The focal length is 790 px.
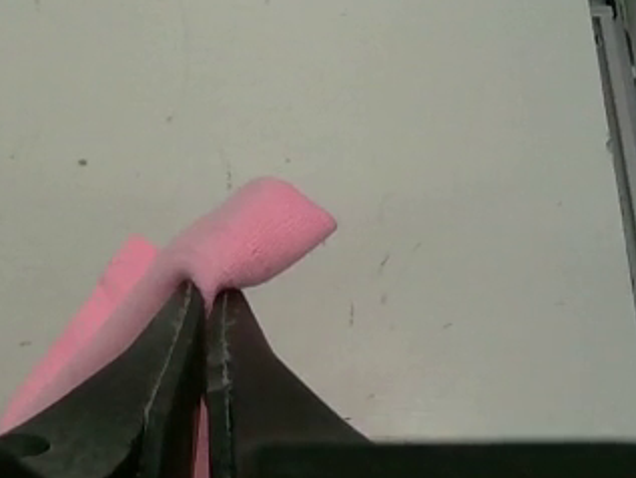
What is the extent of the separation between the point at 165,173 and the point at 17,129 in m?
0.126

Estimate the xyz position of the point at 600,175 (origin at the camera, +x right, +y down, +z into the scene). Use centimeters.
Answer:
(20.2, -4.6, 58.3)

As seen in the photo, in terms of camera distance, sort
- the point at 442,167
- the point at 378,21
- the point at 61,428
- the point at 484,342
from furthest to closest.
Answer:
the point at 378,21
the point at 442,167
the point at 484,342
the point at 61,428

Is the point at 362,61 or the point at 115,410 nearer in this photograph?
the point at 115,410

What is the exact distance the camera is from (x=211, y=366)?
0.339 ft

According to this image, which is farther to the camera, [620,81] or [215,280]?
[620,81]

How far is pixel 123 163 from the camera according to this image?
579 mm

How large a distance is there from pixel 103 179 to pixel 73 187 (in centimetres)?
2.3

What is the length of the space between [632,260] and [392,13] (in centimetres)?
26.1

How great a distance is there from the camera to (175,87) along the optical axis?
604 mm

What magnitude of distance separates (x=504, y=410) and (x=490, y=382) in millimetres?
19

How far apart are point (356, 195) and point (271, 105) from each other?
9.8 cm

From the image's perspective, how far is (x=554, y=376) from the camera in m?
0.528

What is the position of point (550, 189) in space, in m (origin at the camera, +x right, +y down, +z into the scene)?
(0.165, -0.036, 0.577)

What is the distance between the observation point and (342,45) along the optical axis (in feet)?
2.040

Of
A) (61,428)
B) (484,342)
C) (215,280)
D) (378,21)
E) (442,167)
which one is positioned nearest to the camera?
(61,428)

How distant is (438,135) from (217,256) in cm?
46.2

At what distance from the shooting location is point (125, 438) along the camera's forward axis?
0.076 metres

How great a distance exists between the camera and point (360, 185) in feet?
1.889

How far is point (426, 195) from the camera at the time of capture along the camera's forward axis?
0.574 meters

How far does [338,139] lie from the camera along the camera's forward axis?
590 millimetres

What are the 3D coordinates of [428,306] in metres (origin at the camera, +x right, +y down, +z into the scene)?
(0.073, 0.045, 0.543)
